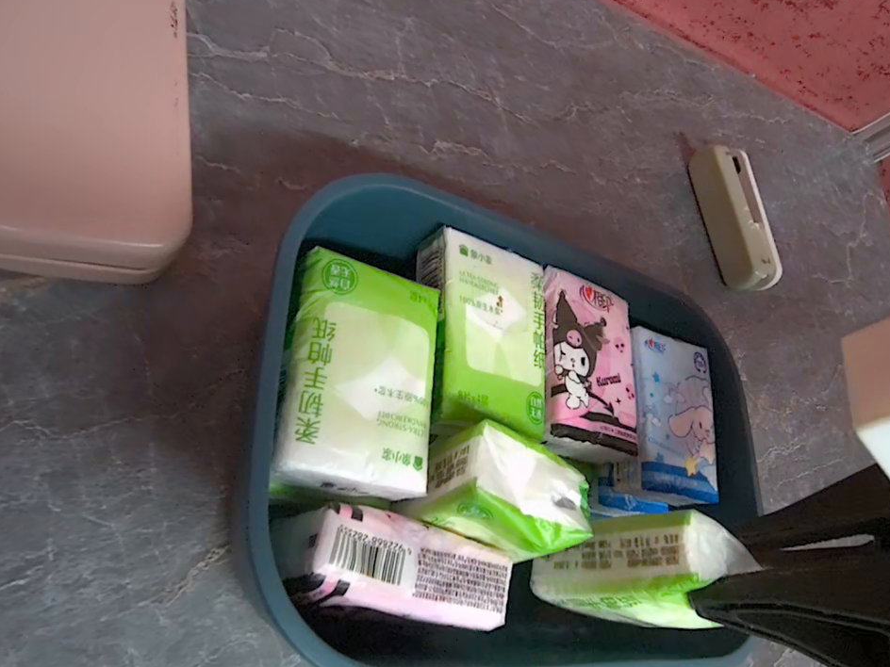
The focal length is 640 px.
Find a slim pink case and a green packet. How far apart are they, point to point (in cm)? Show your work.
Slim pink case: pixel (68, 38), depth ≈ 21.7 cm
Green packet: pixel (624, 577), depth ≈ 22.4 cm
Difference in the image plane ≈ 25.9 cm
Depth difference = 22.4 - 21.7 = 0.7 cm
Straight-line distance = sqrt(difference in the image plane^2 + depth difference^2) = sqrt(25.9^2 + 0.7^2) = 25.9 cm
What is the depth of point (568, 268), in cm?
29.0
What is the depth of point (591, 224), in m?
0.404
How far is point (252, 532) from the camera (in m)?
0.173
